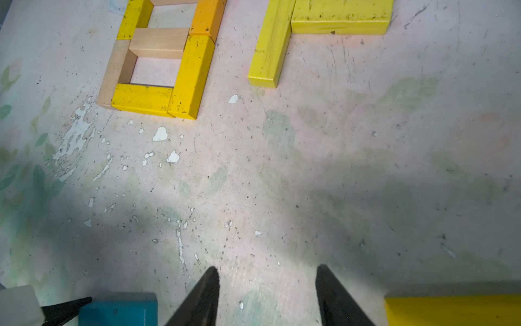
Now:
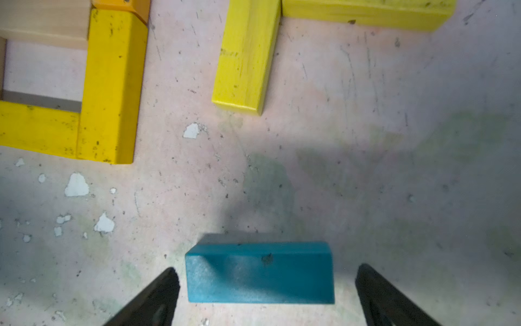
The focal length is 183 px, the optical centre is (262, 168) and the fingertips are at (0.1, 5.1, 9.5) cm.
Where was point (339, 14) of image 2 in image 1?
[324, 28]
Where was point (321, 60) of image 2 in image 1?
[314, 55]
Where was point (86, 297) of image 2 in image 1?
[154, 205]
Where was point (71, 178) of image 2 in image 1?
[158, 130]
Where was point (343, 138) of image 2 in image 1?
[328, 98]
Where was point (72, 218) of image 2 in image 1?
[154, 154]
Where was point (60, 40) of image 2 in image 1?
[168, 53]
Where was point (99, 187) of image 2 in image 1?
[173, 135]
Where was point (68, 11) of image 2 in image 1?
[176, 37]
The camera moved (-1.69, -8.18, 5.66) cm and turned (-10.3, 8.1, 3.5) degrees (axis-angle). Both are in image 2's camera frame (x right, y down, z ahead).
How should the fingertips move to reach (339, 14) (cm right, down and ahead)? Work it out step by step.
In image 1: (324, 28)
Lens distortion: small
Corrected for the turn = (324, 28) rotated by (10.3, -8.1, -3.5) degrees = (294, -30)
Disparity in x = 294 - 339 = -45 px
Pixels from centre = 294 - 262 = 32 px
Depth = (focal length × move right - pixels from centre × move ahead) / disparity = (183 × (-1.69) - 32 × 5.66) / (-45) = (-309.27 - 181.12) / (-45) = -490.39 / (-45) = 10.9 cm
Right of the camera ≈ 4.6 cm
Down from the camera ≈ -8.6 cm
From the fingertips = (right, down, depth) - fingertips = (4.6, -8.6, 10.9) - (0.1, 5.1, 9.5) = (4.5, -13.7, 1.4) cm
Between the fingers? no
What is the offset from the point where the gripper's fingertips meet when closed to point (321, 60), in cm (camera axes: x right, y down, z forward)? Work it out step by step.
In image 1: (314, 55)
Lens distortion: small, but non-square pixels can throw off triangulation
Depth ≈ 11.8 cm
Right of the camera ≈ 3.8 cm
Down from the camera ≈ -6.5 cm
From the fingertips = (right, down, depth) - fingertips = (3.8, -6.5, 11.8) - (0.1, 5.1, 9.5) = (3.7, -11.6, 2.3) cm
Between the fingers? no
